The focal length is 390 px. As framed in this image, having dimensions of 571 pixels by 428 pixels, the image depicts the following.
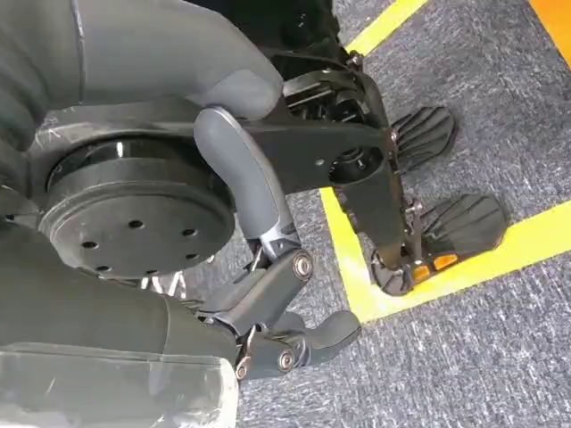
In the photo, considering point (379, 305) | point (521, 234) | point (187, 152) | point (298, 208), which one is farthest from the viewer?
point (298, 208)

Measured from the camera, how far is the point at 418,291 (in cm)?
65.0

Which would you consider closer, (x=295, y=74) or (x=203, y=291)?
(x=295, y=74)

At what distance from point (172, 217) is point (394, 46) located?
71.4cm

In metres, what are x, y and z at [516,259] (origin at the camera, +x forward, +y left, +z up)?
(0.548, -0.330, -0.065)

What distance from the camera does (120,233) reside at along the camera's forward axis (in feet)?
0.73

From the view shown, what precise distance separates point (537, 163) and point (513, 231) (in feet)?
0.34

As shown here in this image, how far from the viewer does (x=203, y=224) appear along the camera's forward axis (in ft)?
0.78

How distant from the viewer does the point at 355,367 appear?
0.71m

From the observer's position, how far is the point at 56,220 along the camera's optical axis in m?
0.21

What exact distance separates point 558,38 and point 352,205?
0.45 meters

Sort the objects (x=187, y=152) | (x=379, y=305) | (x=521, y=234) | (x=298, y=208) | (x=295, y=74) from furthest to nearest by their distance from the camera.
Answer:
(x=298, y=208), (x=379, y=305), (x=521, y=234), (x=295, y=74), (x=187, y=152)

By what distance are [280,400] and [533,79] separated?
76.5 cm

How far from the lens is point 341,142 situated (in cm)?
28.2

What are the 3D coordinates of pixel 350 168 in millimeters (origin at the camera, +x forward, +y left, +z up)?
(328, -55, 38)

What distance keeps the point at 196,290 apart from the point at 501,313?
805 millimetres

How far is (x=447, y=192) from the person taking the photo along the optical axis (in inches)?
25.30

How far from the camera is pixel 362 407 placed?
0.69 m

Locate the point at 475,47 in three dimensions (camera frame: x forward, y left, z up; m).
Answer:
(0.655, -0.323, 0.284)

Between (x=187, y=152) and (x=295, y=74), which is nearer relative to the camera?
(x=187, y=152)

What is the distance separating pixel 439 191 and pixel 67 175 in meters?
0.58

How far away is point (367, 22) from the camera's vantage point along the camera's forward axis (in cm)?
85.1

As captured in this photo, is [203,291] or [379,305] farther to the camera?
[203,291]
